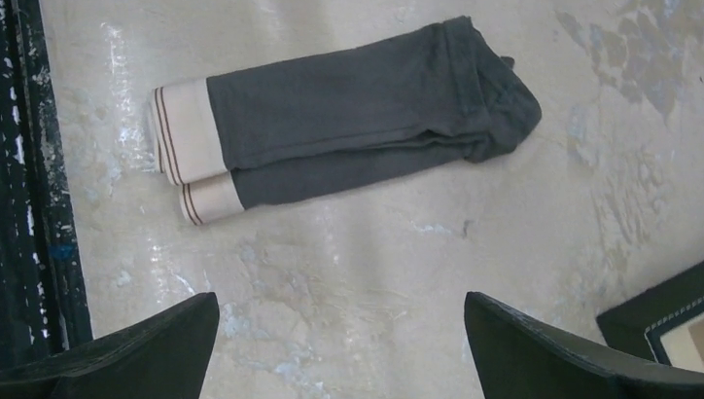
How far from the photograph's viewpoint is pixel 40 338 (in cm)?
25.6

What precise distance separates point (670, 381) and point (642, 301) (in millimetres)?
291

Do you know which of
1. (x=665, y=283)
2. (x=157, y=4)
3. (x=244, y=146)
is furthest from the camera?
(x=665, y=283)

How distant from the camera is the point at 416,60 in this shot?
0.964ft

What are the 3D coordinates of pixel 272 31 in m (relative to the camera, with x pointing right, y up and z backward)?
(-0.055, 0.117, -0.291)

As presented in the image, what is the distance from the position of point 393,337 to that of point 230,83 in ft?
0.650

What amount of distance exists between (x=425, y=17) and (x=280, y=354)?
0.257 m

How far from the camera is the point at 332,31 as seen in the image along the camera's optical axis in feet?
0.973

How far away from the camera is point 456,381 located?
0.292 m

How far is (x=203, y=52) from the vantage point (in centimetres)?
28.4

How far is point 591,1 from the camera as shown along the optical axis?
0.326 m

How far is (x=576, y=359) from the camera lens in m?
0.082

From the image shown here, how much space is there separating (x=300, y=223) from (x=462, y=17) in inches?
7.18

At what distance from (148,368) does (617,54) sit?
374 mm

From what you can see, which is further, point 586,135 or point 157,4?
point 586,135

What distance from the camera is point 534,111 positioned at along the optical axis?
290 mm

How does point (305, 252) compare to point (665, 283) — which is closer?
point (305, 252)

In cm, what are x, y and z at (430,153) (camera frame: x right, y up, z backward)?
(5.3, 3.1, -28.7)

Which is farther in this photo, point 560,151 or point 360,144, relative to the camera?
point 560,151

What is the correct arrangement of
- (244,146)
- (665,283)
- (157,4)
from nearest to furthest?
(244,146), (157,4), (665,283)

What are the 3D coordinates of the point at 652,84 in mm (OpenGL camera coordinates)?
(235, 90, -328)

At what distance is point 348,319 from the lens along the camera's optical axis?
285 mm

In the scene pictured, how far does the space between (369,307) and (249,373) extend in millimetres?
90
